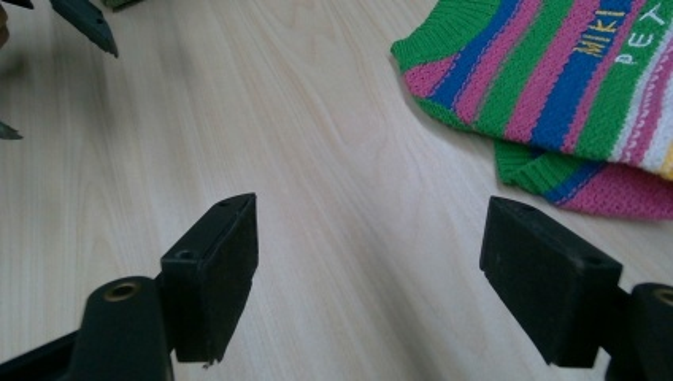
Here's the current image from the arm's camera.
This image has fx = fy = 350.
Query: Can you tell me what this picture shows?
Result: Two black gripper fingers reach over a pale wood-grain surface, with a colorful striped knitted item at the upper right and parts of dark objects at the upper left.
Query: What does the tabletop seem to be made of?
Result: Light wood or wood-look laminate.
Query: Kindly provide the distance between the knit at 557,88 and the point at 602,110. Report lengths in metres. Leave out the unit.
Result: 0.024
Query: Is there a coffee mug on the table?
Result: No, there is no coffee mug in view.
